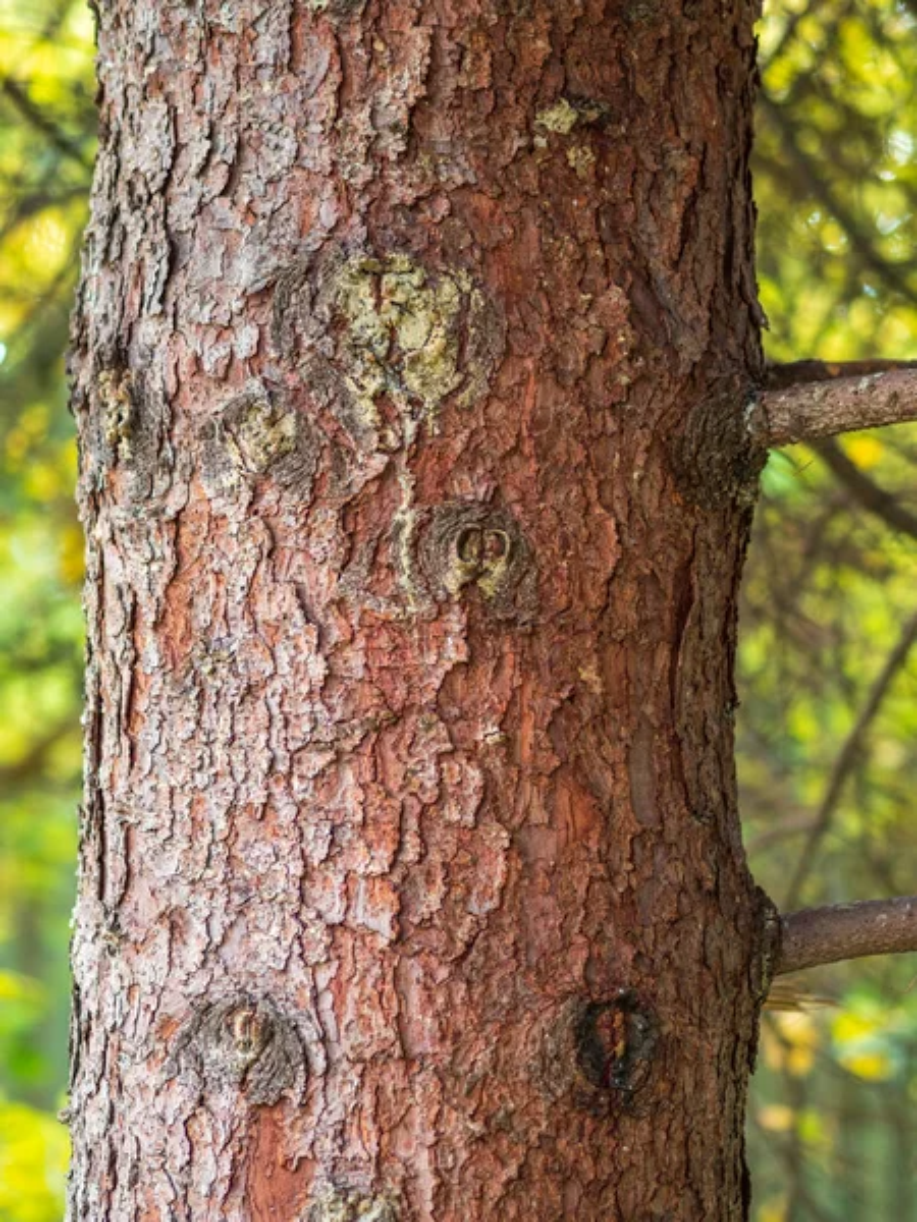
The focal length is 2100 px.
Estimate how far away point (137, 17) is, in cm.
89.0
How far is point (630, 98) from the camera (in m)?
0.87
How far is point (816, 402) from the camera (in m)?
0.86
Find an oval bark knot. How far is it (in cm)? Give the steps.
Pixel: (386, 339)
Opposite edges: (274, 306), (494, 371)
Size in pixels = sqrt((494 - 274)**2 + (371 - 306)**2) = 229 px
Actual size ~ 9.0 cm
Distance = focal length * actual size / size in pixels = 2100 * 9.0 / 229 = 82.5 cm
